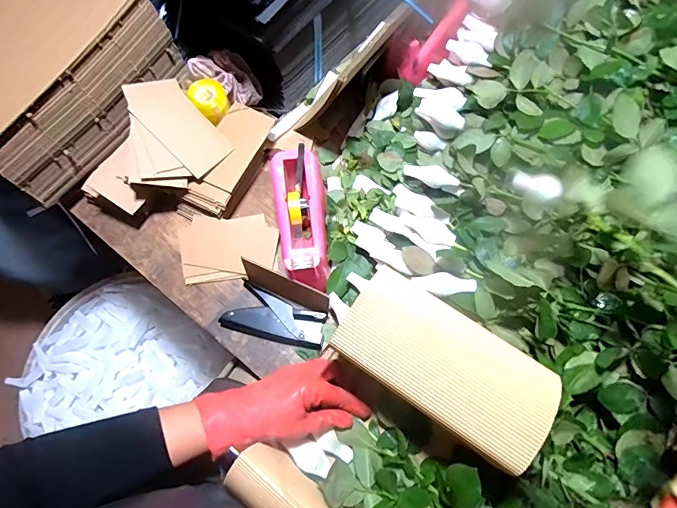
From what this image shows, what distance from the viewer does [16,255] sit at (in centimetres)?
92.8

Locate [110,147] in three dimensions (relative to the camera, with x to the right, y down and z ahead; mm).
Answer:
(-367, -171, 632)

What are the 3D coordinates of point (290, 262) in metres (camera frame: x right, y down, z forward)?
(-0.063, 0.011, 0.516)

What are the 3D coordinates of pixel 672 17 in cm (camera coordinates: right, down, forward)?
(49.5, -35.1, 58.3)

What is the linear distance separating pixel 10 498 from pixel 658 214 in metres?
0.622

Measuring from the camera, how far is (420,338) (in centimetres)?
40.1

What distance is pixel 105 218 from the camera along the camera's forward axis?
0.662 metres

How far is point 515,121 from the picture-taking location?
607mm

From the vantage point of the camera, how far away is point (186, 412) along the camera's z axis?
0.427m

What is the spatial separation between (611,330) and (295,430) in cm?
41.2

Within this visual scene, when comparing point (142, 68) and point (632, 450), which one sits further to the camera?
point (142, 68)

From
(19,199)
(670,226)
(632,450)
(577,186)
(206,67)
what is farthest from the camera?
(19,199)

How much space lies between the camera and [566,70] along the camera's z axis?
62.8cm

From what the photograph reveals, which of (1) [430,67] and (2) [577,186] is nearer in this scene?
(2) [577,186]

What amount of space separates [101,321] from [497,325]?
99.9 centimetres

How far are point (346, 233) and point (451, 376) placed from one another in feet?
0.948

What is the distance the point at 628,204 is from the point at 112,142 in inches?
27.65

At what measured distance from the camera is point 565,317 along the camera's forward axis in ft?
1.653

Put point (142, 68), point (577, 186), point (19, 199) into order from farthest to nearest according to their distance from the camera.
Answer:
point (19, 199)
point (142, 68)
point (577, 186)

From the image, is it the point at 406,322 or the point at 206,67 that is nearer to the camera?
the point at 406,322

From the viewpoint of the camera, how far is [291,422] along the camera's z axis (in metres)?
0.426

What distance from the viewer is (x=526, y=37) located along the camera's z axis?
637mm

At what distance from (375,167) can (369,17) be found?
0.957ft
